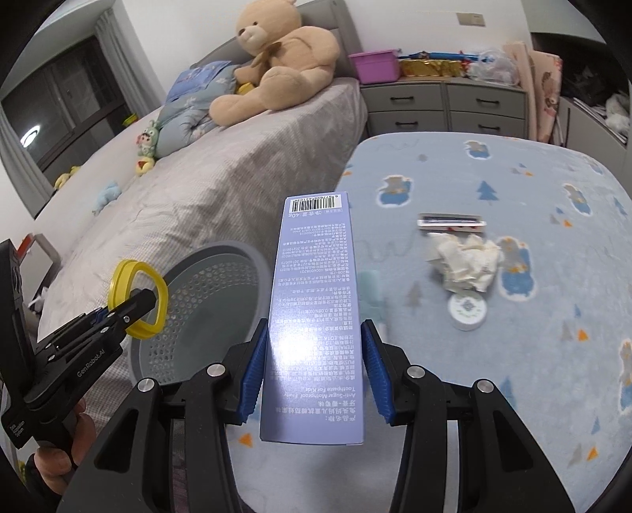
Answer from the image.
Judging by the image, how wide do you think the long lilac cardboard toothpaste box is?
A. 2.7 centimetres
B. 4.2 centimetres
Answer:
B. 4.2 centimetres
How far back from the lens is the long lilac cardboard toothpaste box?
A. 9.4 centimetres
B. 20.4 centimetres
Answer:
A. 9.4 centimetres
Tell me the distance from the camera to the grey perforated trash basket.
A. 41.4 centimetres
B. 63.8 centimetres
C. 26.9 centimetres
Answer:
A. 41.4 centimetres
